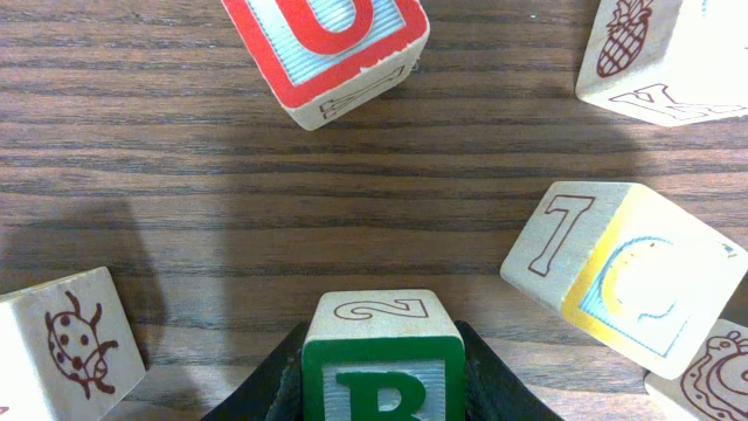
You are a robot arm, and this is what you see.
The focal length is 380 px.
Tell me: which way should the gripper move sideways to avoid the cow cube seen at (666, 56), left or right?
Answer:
left
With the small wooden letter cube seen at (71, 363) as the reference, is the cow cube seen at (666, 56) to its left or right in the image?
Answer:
right
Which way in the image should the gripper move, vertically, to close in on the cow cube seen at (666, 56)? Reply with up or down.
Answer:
up
